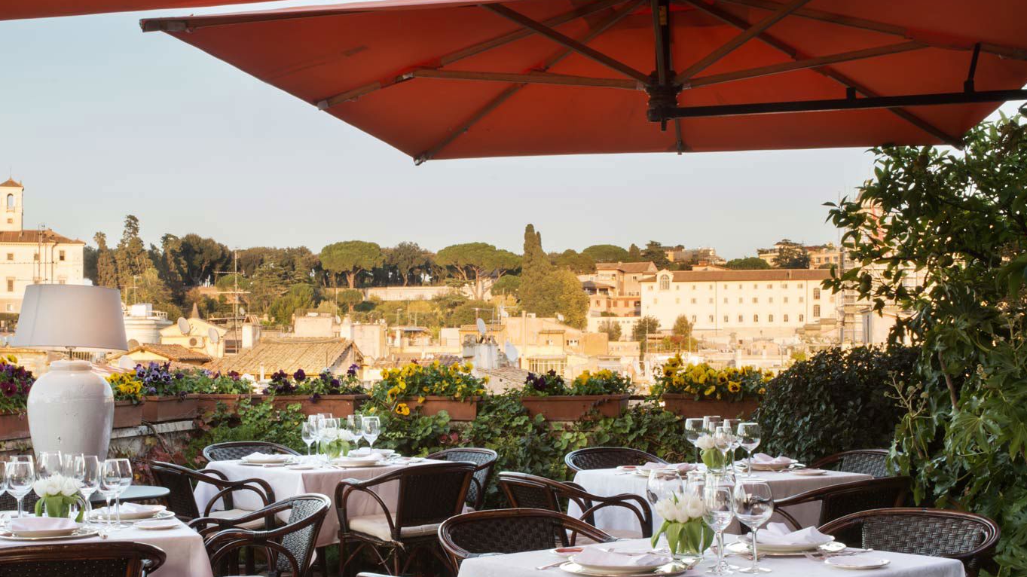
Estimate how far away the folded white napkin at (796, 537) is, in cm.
310.7
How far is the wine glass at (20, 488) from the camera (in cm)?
351.2
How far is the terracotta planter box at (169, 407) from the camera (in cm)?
707.0
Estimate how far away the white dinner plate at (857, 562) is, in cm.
288.9
